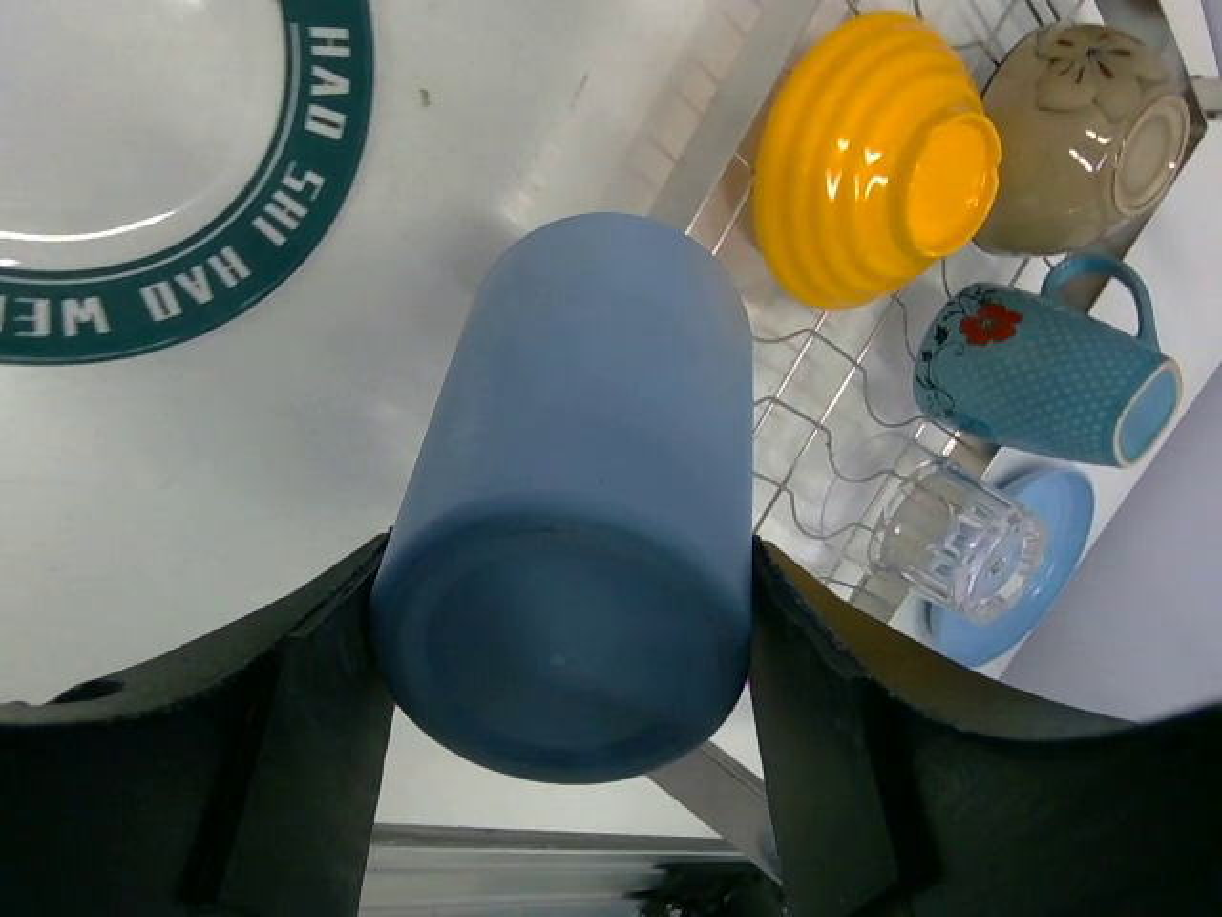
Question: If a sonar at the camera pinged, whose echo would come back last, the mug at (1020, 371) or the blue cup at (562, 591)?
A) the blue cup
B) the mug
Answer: B

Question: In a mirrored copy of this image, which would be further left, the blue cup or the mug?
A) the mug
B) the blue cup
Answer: A

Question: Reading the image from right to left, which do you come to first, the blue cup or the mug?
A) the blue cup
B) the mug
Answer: B

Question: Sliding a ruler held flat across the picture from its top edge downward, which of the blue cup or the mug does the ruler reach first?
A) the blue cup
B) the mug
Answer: B

